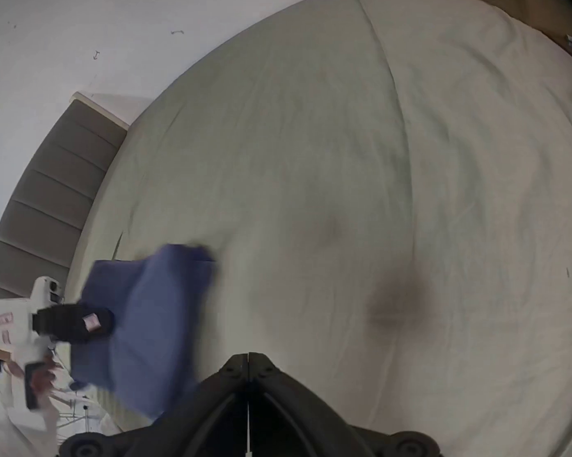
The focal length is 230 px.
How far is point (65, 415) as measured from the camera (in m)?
1.005

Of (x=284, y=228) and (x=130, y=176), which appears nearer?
(x=284, y=228)

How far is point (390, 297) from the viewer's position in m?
0.139

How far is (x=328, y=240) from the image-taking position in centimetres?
17.8

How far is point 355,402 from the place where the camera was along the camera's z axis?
11.7cm

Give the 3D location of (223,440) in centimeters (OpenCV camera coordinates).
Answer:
(-1.7, 6.7, 5.1)

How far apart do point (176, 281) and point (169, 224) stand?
0.130m

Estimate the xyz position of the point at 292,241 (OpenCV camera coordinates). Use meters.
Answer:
(0.006, 0.010, 0.193)

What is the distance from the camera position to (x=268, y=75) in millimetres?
359

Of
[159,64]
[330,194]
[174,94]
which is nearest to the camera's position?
[330,194]

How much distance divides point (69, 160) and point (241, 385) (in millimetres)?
1133

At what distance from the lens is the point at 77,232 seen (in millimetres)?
668

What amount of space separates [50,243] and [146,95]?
811mm

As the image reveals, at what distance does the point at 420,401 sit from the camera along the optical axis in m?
0.100

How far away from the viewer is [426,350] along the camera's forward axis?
0.114m

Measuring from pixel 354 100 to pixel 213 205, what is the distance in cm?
20.3

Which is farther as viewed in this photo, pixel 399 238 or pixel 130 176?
pixel 130 176

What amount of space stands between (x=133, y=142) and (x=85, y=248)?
0.428 meters

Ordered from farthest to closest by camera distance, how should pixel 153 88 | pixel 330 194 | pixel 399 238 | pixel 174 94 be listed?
pixel 153 88 → pixel 174 94 → pixel 330 194 → pixel 399 238

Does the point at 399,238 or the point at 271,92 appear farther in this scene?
the point at 271,92

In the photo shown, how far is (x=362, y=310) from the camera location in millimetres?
144

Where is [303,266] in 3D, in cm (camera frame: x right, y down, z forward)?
(1.4, 2.9, 17.8)

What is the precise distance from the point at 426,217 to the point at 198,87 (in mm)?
638
